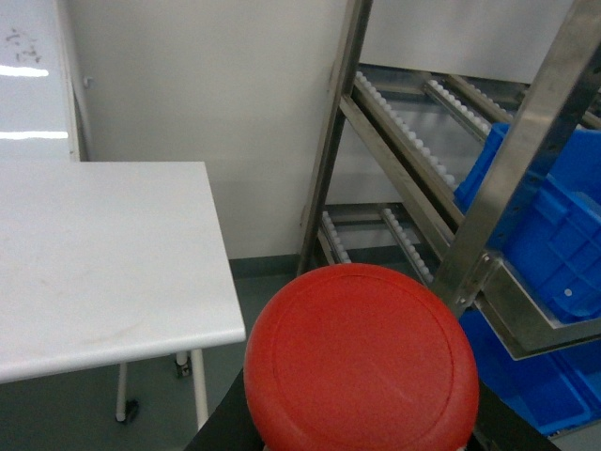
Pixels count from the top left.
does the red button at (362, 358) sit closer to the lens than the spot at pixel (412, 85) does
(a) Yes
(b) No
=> a
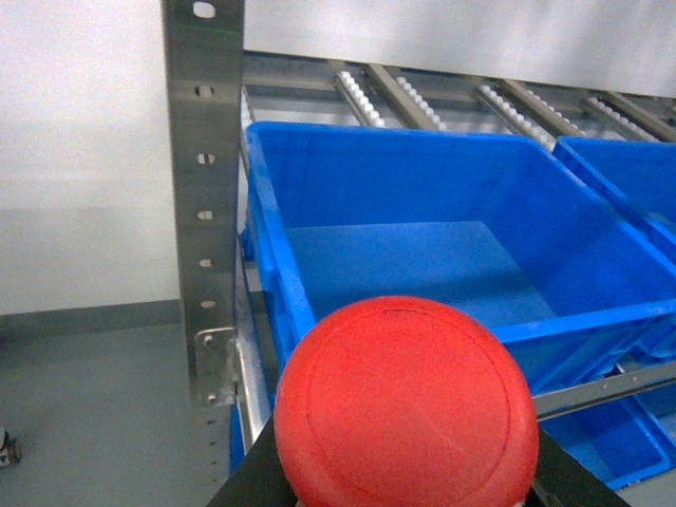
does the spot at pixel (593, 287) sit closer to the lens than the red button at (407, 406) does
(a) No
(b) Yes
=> a
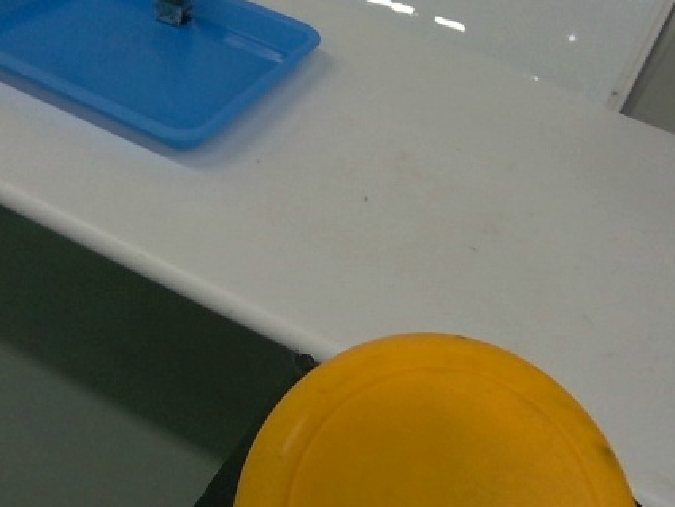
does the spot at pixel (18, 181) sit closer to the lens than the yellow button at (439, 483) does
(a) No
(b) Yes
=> a
